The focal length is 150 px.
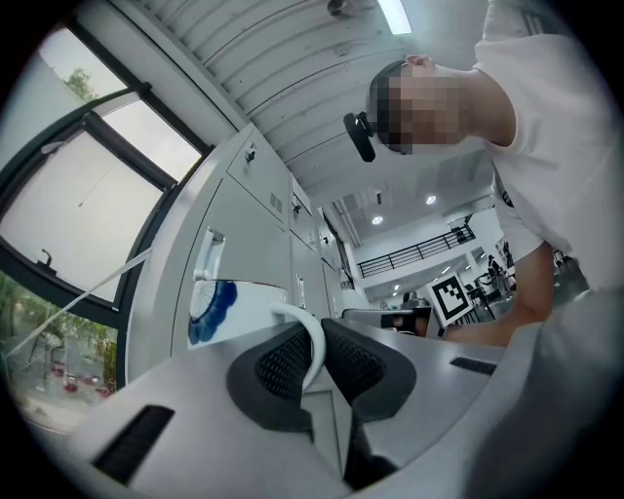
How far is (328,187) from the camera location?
188.2 cm

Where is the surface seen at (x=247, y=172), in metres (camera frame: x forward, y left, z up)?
(0.391, 0.197, 0.226)

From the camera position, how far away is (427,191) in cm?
471.0

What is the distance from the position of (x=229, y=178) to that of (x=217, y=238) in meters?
0.17

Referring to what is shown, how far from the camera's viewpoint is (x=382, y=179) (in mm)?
1750

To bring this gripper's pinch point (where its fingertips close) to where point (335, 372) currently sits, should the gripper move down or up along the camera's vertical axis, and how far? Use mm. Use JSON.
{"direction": "down", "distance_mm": 33}

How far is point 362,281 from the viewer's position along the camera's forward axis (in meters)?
6.31

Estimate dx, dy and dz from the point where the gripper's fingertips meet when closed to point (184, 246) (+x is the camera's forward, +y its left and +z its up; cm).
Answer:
(7.1, 20.1, 5.7)

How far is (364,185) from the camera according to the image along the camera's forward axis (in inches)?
71.46

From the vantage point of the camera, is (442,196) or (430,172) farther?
(442,196)

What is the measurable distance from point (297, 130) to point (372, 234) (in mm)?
6333

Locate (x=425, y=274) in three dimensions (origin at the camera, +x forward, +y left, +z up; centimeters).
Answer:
(565.1, -506.9, -117.8)

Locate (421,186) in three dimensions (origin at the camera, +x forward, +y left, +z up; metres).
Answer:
(4.520, -4.039, 2.302)

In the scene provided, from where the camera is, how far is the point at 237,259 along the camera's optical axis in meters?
0.27

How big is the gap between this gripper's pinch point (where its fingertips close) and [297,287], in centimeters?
33.9

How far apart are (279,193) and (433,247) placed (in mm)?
7584

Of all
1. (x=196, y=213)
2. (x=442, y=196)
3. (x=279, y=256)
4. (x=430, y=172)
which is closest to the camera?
(x=196, y=213)

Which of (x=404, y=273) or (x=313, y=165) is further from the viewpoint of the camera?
(x=404, y=273)

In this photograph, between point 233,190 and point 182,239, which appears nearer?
point 182,239

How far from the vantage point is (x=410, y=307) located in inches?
7.30

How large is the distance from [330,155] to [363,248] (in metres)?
5.74

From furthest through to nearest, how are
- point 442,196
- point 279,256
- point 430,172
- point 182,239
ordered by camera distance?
point 442,196
point 430,172
point 279,256
point 182,239

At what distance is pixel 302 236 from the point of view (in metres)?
0.63

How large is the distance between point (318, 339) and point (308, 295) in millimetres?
412

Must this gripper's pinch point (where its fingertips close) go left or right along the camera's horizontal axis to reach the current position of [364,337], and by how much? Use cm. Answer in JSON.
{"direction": "right", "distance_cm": 2.1}

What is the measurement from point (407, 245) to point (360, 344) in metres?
7.32

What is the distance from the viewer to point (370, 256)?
649.5cm
